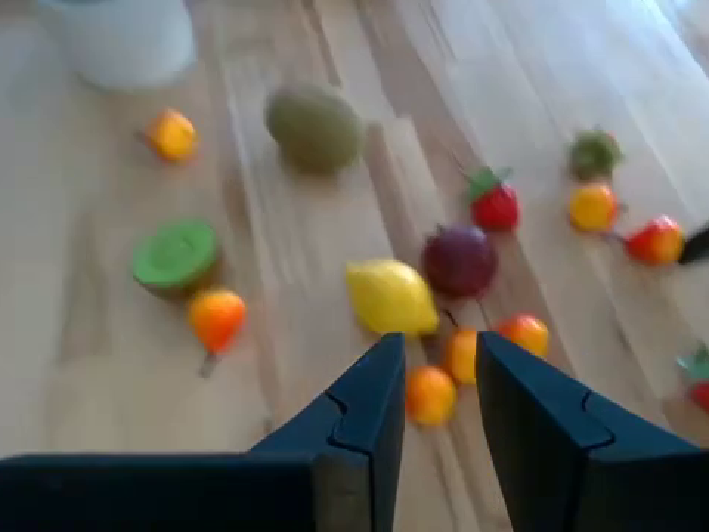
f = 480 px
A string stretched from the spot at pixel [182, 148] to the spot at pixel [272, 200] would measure 72 millimetres.
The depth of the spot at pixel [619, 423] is 61 millimetres.
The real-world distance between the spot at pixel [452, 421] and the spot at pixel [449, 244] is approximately 104 millimetres.
